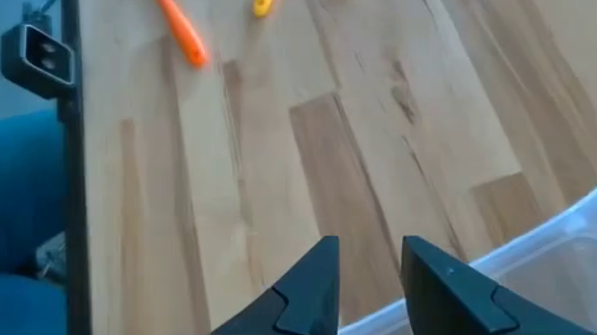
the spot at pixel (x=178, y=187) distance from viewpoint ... 31.3 centimeters
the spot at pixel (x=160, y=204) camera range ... 31.4 centimeters
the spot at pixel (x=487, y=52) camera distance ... 25.9 centimeters
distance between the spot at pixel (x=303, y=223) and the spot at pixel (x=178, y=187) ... 10.7 centimeters
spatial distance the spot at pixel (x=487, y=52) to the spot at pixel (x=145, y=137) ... 26.9 centimeters
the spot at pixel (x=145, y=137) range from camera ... 34.1 centimeters
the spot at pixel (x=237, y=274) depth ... 27.2 centimeters
